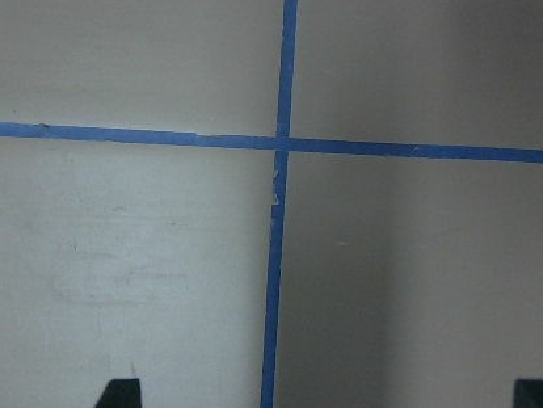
From the viewpoint of this photo, the point at (x=282, y=117) is 17.7 inches away.
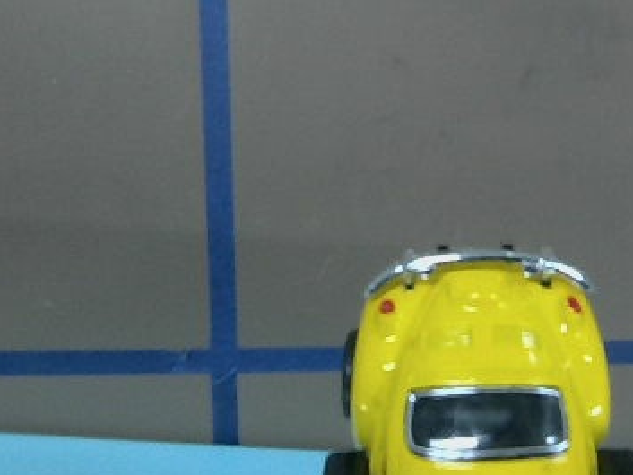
From the viewpoint of this photo, the point at (x=546, y=40) is 11.7 inches away.
